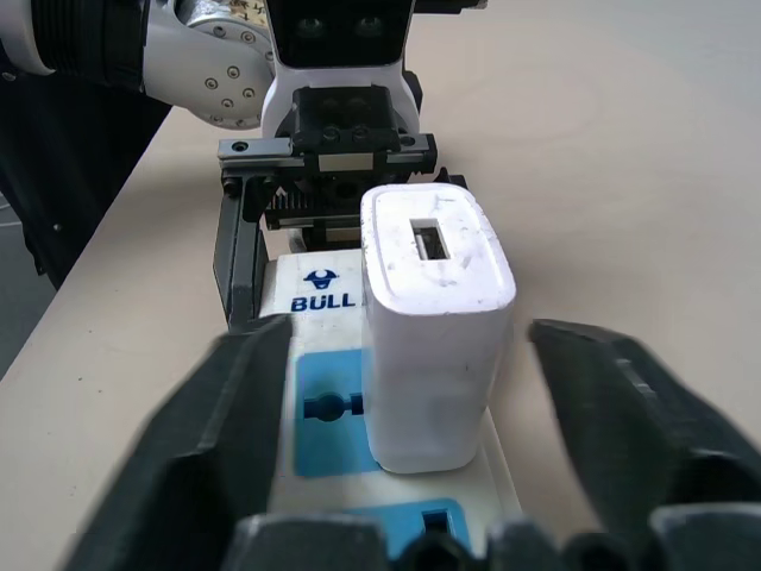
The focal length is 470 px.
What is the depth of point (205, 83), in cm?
21.9
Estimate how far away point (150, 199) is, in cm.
26.4
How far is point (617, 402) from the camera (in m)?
0.073
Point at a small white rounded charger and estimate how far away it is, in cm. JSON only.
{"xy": [434, 322], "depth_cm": 8.9}
